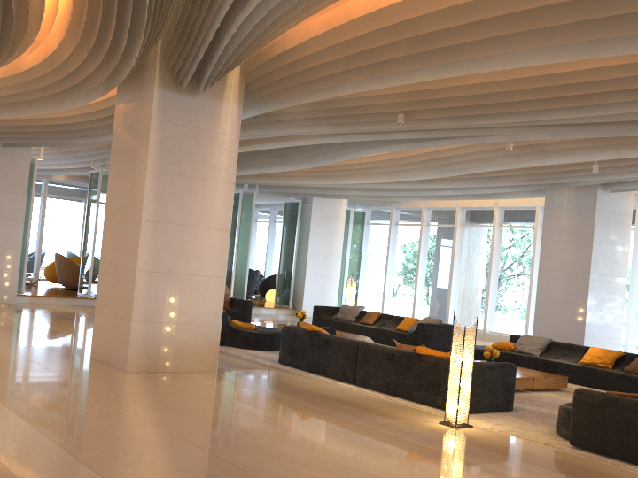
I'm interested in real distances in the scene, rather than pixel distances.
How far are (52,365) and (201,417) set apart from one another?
10.4ft

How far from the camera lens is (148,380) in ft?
30.3

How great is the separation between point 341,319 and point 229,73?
29.0ft

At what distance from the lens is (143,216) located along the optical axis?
973 centimetres

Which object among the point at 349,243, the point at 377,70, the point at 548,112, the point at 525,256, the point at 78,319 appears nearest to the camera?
the point at 377,70

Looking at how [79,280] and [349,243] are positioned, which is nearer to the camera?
[79,280]

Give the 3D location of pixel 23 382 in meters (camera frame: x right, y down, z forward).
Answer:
(-3.11, 1.52, 8.33)

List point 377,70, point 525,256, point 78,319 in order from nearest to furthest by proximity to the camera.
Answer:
point 377,70, point 78,319, point 525,256

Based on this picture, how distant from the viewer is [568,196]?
1566 centimetres

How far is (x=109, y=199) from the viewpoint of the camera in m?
10.6

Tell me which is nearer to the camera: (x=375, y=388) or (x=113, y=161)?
(x=375, y=388)

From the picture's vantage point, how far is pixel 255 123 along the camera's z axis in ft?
41.0

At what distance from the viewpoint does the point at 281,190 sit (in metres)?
22.3

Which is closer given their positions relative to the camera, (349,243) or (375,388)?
(375,388)

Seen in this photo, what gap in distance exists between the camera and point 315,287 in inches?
907

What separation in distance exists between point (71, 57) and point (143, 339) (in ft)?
12.7

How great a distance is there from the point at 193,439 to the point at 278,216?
22955 mm

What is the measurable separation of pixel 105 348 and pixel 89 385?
1759 mm

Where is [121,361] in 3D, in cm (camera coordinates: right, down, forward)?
(-244, 152, 979)

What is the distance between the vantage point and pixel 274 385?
9.67m

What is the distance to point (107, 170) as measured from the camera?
19865mm

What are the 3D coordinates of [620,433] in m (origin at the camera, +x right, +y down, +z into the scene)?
(2.72, 1.76, 6.98)

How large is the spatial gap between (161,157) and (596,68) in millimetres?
5196
